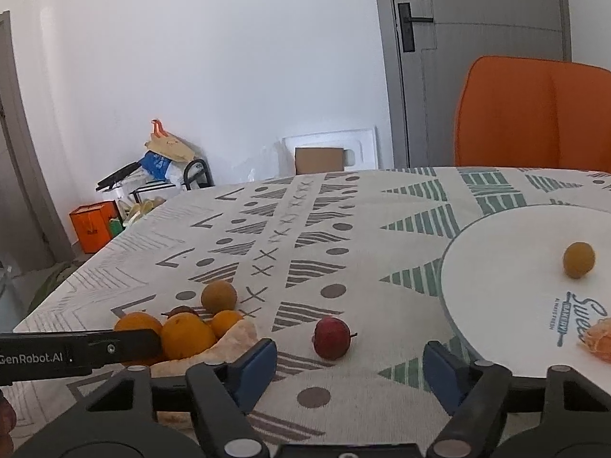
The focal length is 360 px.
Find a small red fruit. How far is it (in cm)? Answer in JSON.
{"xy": [331, 338], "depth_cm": 20.4}
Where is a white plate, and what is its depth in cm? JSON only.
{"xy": [504, 284], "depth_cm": 22.4}
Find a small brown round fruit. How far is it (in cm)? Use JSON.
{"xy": [578, 256], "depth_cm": 21.9}
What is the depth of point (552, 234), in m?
0.246
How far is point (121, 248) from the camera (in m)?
0.389
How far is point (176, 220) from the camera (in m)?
0.438
